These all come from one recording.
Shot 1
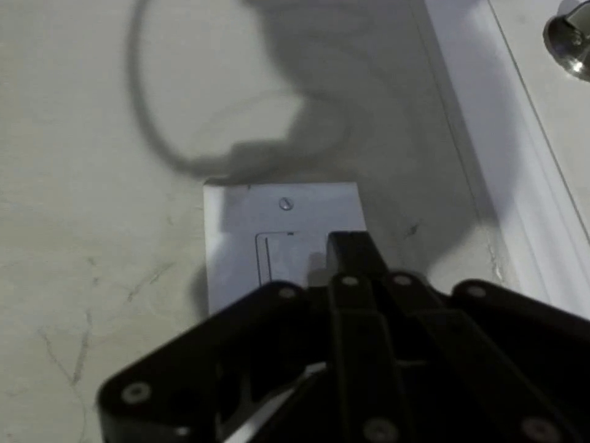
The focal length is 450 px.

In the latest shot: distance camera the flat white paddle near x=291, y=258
210 millimeters
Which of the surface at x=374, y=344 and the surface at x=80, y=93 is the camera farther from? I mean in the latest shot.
The surface at x=80, y=93
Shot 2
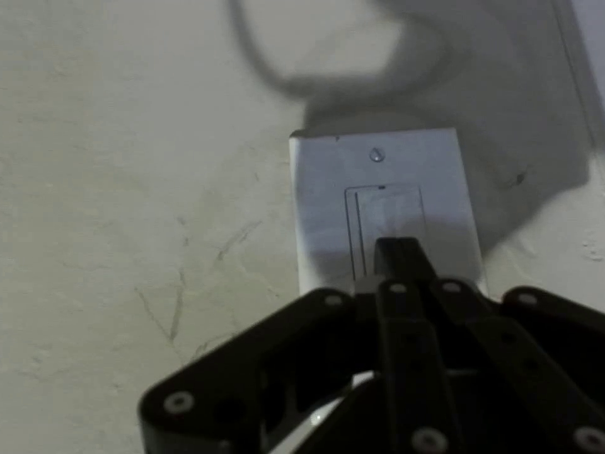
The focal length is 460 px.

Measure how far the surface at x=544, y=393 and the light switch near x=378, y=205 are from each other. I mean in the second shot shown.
132 millimeters
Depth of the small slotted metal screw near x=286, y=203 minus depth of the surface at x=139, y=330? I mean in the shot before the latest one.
35 millimeters
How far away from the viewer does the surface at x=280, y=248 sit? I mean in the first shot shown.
211 millimeters
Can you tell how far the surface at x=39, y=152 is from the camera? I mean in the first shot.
210 millimeters
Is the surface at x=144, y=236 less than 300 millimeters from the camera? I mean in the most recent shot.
Yes
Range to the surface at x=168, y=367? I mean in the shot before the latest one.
91 millimeters
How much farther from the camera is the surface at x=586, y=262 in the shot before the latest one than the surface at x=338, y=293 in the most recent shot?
136 millimeters
